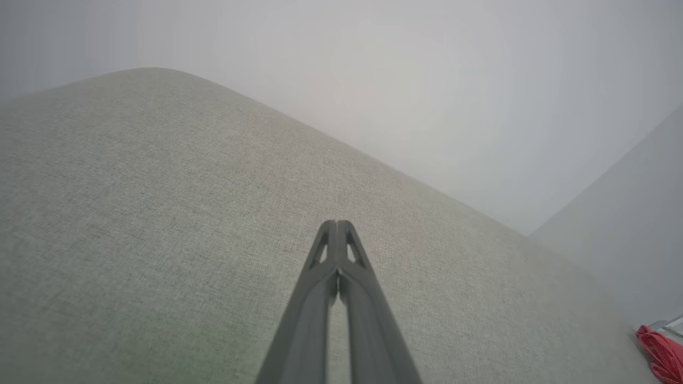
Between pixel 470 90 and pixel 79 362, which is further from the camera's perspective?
pixel 470 90

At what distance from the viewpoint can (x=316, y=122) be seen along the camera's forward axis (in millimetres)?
633

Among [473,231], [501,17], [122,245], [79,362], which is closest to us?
[79,362]

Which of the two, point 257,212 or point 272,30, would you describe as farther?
point 272,30

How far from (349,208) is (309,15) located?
441 mm

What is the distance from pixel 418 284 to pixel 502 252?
17.3 cm

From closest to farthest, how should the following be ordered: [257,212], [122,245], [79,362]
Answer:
1. [79,362]
2. [122,245]
3. [257,212]

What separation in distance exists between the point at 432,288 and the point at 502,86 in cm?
52.9

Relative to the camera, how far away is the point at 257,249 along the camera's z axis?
8.20 inches

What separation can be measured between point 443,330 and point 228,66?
0.626 m

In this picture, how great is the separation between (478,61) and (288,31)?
406mm

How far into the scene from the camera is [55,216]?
16.5 centimetres

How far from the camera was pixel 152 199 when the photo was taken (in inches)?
8.01

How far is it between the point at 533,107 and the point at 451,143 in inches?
7.64

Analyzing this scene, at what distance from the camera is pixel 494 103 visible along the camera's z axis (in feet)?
1.933

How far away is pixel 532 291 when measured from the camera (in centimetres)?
29.7

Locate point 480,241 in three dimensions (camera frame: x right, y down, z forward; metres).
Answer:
(0.186, 0.078, 0.337)

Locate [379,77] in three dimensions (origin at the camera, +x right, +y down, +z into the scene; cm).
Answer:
(9.0, -23.2, 57.4)

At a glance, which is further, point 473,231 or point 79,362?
point 473,231

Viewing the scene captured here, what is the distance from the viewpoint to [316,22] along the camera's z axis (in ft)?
1.729

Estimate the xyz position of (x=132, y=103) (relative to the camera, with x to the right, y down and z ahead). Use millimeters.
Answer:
(-231, -88, 287)

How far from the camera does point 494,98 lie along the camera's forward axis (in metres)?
0.583

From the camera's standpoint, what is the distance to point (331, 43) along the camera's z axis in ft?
1.790
